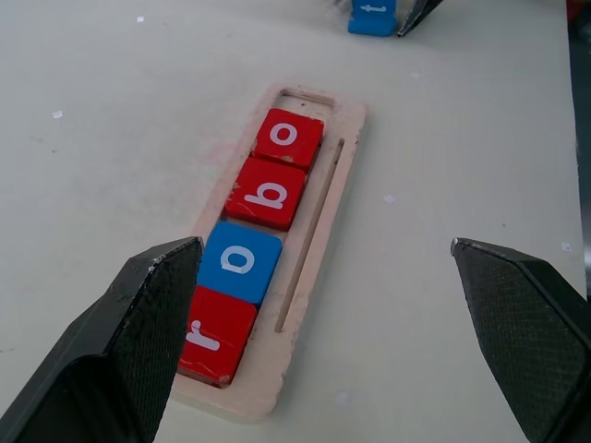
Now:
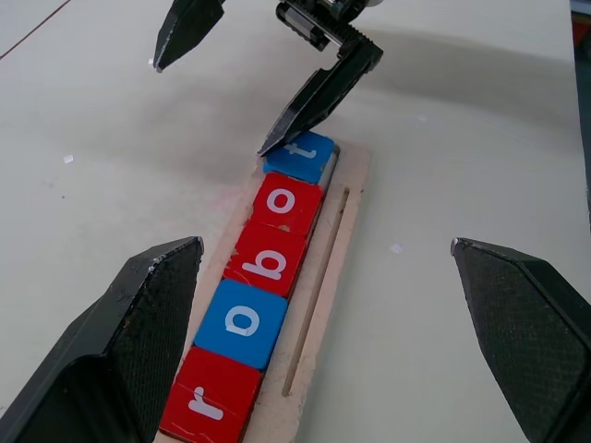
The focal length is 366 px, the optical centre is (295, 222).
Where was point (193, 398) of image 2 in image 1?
[190, 330]
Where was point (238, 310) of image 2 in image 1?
[234, 249]
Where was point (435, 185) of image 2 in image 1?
[428, 140]
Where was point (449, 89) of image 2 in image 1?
[445, 48]
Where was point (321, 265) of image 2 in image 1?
[316, 211]
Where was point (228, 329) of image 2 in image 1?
[224, 267]
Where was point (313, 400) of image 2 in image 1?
[306, 335]
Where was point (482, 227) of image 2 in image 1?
[473, 180]
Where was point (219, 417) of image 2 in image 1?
[215, 348]
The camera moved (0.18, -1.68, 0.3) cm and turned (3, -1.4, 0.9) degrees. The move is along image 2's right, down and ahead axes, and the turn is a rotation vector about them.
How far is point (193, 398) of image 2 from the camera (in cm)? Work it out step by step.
Same point in image 1: (190, 330)
Lens distortion: small
Without the rotation = (190, 330) rotated by (-3, 1.4, -0.9) degrees = (200, 352)
Parallax in y = 352 - 398 = -46 px
Pixels from centre = 352 - 222 = 130 px
Depth = (focal length * move down - pixels from centre * move ahead) / parallax = (366 * (-1.68) - 130 * 0.3) / (-46) = (-614.88 - 39) / (-46) = -653.88 / (-46) = 14.2 cm
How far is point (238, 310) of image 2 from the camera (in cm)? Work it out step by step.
Same point in image 1: (234, 249)
Lens distortion: small
Without the rotation = (234, 249) rotated by (-3, 1.4, -0.9) degrees = (243, 269)
Parallax in y = 269 - 310 = -41 px
Pixels from centre = 269 - 222 = 47 px
Depth = (focal length * move down - pixels from centre * move ahead) / parallax = (366 * (-1.68) - 47 * 0.3) / (-41) = (-614.88 - 14.1) / (-41) = -628.98 / (-41) = 15.3 cm
